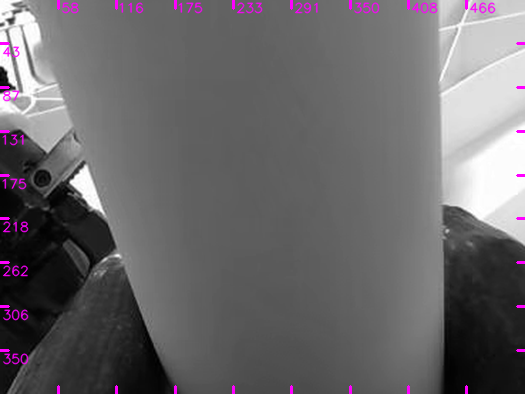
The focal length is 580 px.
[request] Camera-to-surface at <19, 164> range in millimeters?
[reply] 182 millimetres
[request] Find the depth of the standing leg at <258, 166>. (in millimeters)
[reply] 51 millimetres
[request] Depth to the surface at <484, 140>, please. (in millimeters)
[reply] 272 millimetres
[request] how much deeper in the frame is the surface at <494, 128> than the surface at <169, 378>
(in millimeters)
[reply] 208 millimetres
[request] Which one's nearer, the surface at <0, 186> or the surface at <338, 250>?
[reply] the surface at <338, 250>
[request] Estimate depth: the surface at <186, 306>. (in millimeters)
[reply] 57 millimetres
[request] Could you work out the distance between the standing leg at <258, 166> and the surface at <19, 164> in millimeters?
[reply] 153 millimetres
